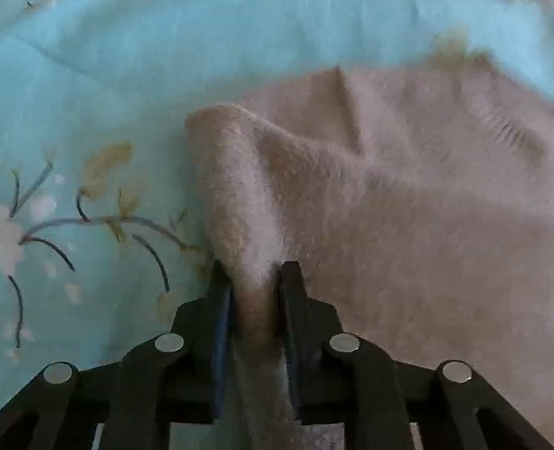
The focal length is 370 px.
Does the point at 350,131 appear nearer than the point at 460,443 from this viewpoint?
No

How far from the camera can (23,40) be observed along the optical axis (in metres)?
0.133

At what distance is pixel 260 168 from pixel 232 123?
0.063ft

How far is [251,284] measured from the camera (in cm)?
10.4

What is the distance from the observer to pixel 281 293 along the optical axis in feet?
0.332

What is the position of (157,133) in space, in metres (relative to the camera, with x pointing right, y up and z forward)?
(-0.047, 0.035, 0.136)

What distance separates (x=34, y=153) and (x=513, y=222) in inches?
7.91

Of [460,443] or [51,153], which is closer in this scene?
[460,443]

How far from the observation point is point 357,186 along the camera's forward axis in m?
0.129

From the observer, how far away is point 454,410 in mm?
61

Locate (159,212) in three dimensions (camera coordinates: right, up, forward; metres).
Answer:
(-0.041, 0.004, 0.124)

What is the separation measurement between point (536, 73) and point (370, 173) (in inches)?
8.23

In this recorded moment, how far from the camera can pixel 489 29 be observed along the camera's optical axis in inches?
8.30

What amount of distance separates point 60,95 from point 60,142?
0.025 m

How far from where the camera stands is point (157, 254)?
11.9 cm

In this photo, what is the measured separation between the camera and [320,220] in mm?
123

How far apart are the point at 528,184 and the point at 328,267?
11.4cm

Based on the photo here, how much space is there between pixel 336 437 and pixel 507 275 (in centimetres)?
9.2

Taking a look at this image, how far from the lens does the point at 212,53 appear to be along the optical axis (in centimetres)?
15.3

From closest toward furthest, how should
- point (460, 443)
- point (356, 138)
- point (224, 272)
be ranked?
point (460, 443) → point (224, 272) → point (356, 138)

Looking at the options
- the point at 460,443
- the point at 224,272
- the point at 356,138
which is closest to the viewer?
the point at 460,443

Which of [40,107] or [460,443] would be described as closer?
[460,443]

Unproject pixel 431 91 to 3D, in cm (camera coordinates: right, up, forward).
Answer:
(7.7, 6.3, 16.1)
